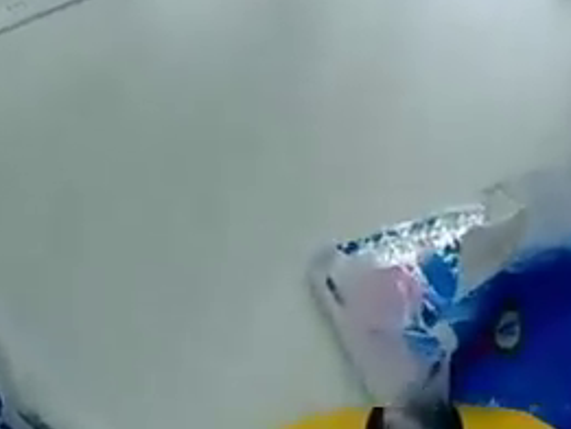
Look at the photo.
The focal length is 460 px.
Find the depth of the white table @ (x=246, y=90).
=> Around 247 mm.
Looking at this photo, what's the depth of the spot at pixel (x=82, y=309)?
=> The spot at pixel (x=82, y=309) sits about 155 mm away.
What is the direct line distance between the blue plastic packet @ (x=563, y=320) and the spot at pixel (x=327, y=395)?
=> Just about 90 mm.
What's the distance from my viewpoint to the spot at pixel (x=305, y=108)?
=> Roughly 240 mm.
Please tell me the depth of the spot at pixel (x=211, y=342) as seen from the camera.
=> Approximately 151 mm.
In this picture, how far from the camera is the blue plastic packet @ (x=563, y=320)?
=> I'd say 144 mm.
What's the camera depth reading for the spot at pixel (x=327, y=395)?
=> Close to 142 mm.
